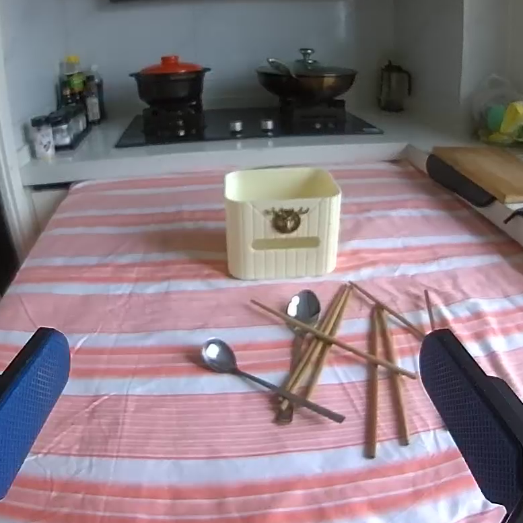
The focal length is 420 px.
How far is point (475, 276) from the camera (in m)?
0.571
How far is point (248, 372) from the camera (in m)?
0.435
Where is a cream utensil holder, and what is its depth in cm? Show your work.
Position in the image: (282, 215)
Endpoints: (226, 224), (338, 222)
Size in the image = √((338 − 226)² + (224 − 222)²) = 112 px
Actual size ≈ 15.6 cm
Distance = focal length × actual size ÷ size in the image = 420 × 15.6 ÷ 112 = 58.5 cm
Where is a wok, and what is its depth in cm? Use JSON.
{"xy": [312, 82], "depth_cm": 114.5}
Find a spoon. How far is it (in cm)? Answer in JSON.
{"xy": [219, 355], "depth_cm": 44.2}
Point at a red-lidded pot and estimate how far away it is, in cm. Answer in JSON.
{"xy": [166, 85], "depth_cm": 116.1}
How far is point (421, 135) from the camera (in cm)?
112.9
